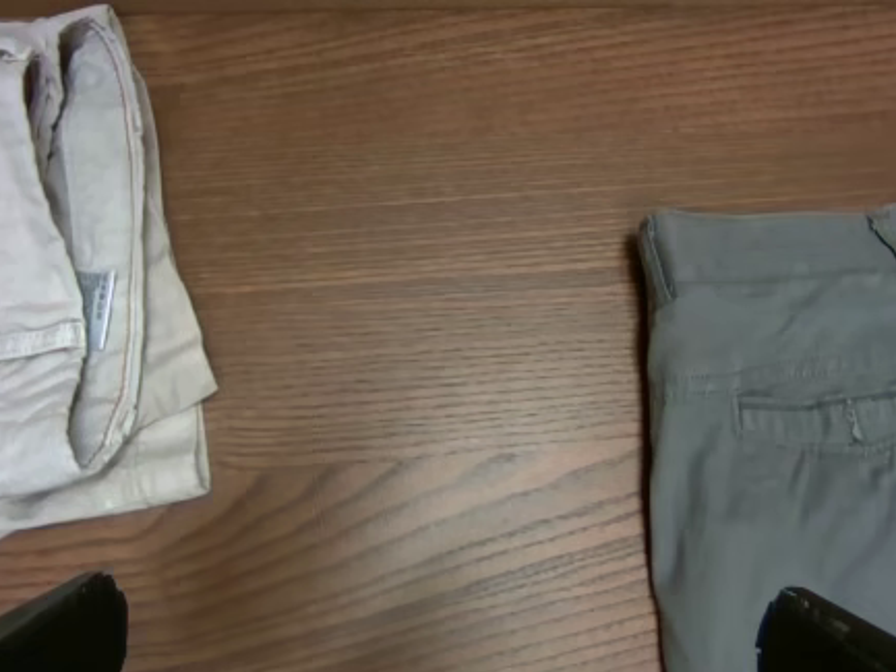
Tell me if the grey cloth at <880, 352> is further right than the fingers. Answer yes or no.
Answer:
yes
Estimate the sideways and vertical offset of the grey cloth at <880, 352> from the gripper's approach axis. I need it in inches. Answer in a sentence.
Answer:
Move the gripper 9.1 inches to the right and 2.9 inches down.
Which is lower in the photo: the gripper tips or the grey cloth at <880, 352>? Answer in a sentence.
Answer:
In the photo, the gripper tips appear lower than the grey cloth at <880, 352>.
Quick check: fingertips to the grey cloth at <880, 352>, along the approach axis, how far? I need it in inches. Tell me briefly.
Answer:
Something like 10.1 inches.
